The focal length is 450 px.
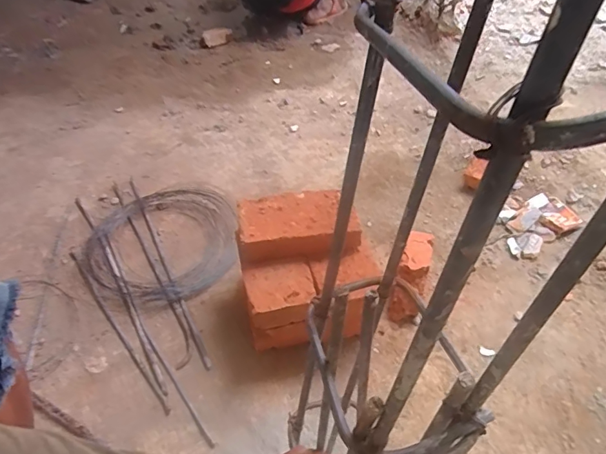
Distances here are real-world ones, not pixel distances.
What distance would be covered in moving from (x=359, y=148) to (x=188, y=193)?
826 millimetres

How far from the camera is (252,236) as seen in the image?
0.699 m

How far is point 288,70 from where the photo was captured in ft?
4.616

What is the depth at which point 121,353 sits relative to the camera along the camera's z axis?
775 millimetres

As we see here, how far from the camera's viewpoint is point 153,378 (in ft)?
2.440

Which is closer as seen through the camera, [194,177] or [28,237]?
[28,237]

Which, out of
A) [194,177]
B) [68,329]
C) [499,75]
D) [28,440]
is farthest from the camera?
[499,75]

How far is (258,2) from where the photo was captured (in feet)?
5.044

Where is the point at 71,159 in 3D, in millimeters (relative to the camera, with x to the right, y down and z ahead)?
(-582, -169, 1129)

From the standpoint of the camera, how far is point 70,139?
47.40 inches

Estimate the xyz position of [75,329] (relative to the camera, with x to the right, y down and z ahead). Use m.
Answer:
(-0.408, 0.185, 0.806)

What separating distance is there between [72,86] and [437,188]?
1.087 meters

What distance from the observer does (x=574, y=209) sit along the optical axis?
3.168 ft

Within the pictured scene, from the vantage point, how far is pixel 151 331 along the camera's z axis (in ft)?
2.652

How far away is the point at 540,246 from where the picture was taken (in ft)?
2.993

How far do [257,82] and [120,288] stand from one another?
0.815m

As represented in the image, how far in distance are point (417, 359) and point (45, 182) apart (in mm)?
1139

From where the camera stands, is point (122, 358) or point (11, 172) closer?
point (122, 358)

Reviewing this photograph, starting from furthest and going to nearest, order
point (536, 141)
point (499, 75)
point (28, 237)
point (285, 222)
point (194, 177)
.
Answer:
point (499, 75), point (194, 177), point (28, 237), point (285, 222), point (536, 141)

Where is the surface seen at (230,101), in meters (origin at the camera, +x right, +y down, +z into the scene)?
(-0.214, -0.371, 1.325)

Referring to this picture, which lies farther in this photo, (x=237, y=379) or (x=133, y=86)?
(x=133, y=86)

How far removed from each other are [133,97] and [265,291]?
912mm

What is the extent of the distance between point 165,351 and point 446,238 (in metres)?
0.602
